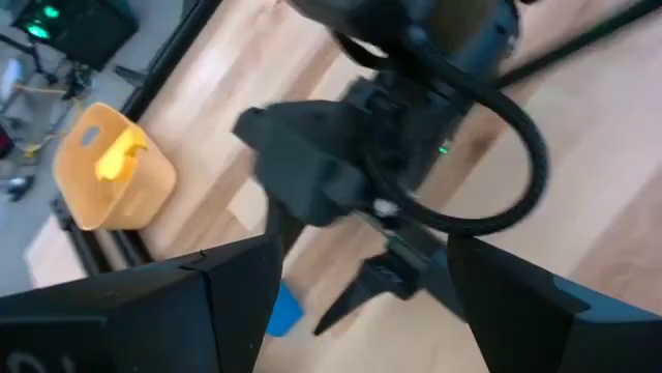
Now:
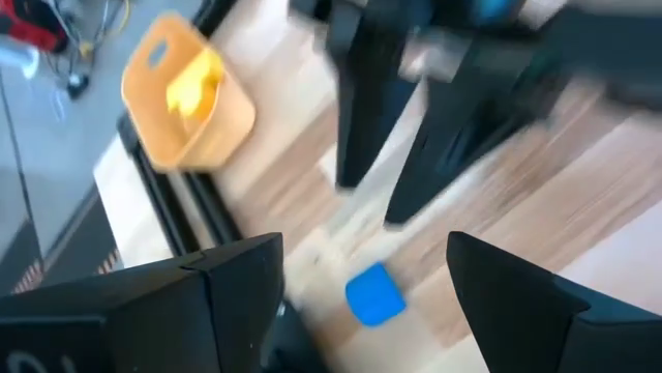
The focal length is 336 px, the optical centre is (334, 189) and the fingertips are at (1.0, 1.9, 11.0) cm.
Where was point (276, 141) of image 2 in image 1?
[195, 195]
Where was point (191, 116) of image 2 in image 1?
[116, 178]
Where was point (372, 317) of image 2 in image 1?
[278, 329]
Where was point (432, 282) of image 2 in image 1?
[321, 288]
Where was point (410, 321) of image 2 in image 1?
[307, 323]
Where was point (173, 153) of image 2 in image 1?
[99, 214]
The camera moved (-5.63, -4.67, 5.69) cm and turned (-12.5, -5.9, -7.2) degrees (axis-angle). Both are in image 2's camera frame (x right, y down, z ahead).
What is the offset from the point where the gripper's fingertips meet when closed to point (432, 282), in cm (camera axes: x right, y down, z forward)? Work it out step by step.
Match in image 1: (321, 288)
Lens distortion: small
Without the rotation = (321, 288) rotated by (12.5, 5.9, 7.2) degrees = (348, 212)
Shift in x = 348 − 432 = -84 px
Pixels from centre = 348 − 334 = 14 px
Depth = (focal length × move right − pixels from centre × move ahead) / shift = (336 × (-5.63) − 14 × 5.69) / (-84) = (-1891.68 − 79.66) / (-84) = -1971.34 / (-84) = 23.5 cm
Right of the camera = (x − centre x) × depth / focal length = (432 − 334) × 23.5 / 336 = 6.9 cm
Down from the camera = (y − centre y) × depth / focal length = (282 − 189) × 23.5 / 336 = 6.5 cm
From the fingertips = (right, down, depth) − fingertips = (6.9, 6.5, 23.5) − (1.0, 1.9, 11.0) = (5.9, 4.6, 12.5) cm
Between the fingers? no
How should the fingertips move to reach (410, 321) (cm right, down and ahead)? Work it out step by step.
Match in image 1: (307, 323)
Lens distortion: small
Without the rotation = (307, 323) rotated by (12.5, 5.9, 7.2) degrees = (331, 241)
Shift in y = 241 − 321 = -80 px
Pixels from centre = 241 − 189 = 52 px
Depth = (focal length × move down − pixels from centre × move ahead) / shift = (336 × (-4.67) − 52 × 5.69) / (-80) = (-1569.12 − 295.88) / (-80) = -1865 / (-80) = 23.3 cm
Right of the camera = (x − centre x) × depth / focal length = (410 − 334) × 23.3 / 336 = 5.3 cm
Down from the camera = (y − centre y) × depth / focal length = (321 − 189) × 23.3 / 336 = 9.2 cm
From the fingertips = (right, down, depth) − fingertips = (5.3, 9.2, 23.3) − (1.0, 1.9, 11.0) = (4.3, 7.3, 12.3) cm
Between the fingers? no
